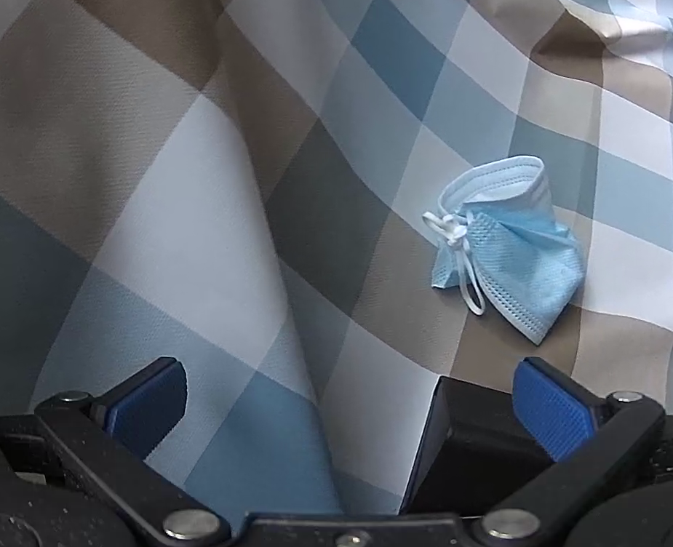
<question>depth of the surface at (x=440, y=12)</question>
<answer>32.1 centimetres.</answer>
<question>Depth check: which is nearer the camera, the surface at (x=566, y=124) or the surface at (x=465, y=326)?</question>
<answer>The surface at (x=465, y=326).</answer>
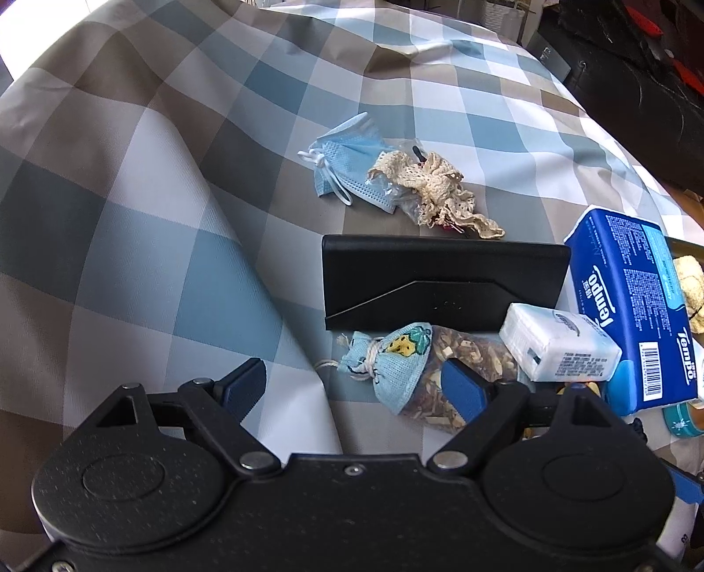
<question>depth of the surface at (x=108, y=342)</question>
<answer>13.4 centimetres.</answer>
<question>Depth check: which is nearer the camera, the surface at (x=419, y=42) or the surface at (x=333, y=379)?</question>
<answer>The surface at (x=333, y=379).</answer>
